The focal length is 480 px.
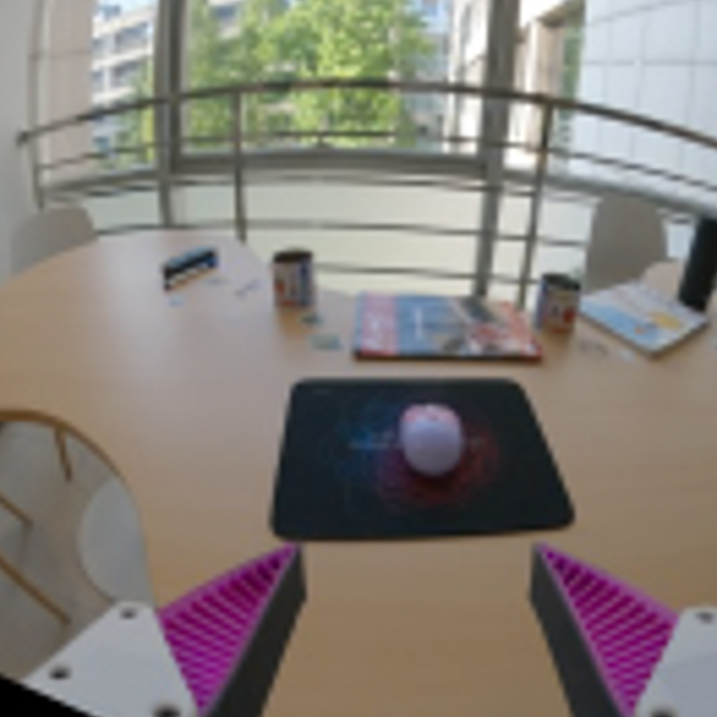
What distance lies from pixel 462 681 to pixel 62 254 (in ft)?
4.53

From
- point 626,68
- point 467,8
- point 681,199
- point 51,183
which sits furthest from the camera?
point 626,68

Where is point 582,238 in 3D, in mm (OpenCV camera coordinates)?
(1001, -559, 1956)

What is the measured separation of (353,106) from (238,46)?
64.1cm

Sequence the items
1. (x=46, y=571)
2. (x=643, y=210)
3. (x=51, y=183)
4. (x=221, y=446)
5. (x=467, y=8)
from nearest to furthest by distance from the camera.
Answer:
(x=221, y=446) < (x=46, y=571) < (x=643, y=210) < (x=467, y=8) < (x=51, y=183)

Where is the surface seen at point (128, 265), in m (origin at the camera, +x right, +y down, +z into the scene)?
(-0.549, -0.221, 1.027)

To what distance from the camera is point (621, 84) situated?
3.11 meters

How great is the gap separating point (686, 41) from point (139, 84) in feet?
11.49

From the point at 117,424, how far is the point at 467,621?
46.7 centimetres

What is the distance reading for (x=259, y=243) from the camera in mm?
2202

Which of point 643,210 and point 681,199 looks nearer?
point 643,210

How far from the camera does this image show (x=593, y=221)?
1.49 m

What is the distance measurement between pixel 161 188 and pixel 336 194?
0.88 m

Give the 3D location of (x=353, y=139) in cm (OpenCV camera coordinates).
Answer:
(-4.5, -95.1, 193.4)

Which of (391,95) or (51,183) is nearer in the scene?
(391,95)

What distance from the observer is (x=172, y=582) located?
36.9 centimetres

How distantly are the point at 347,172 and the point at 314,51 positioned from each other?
0.59 metres

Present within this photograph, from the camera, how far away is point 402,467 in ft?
1.62

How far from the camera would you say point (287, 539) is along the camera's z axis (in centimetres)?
41.7

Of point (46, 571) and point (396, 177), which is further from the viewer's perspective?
point (396, 177)

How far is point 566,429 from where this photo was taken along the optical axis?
53.9cm

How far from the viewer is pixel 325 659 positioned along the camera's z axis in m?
0.32

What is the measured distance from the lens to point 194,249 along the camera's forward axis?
1.10 m
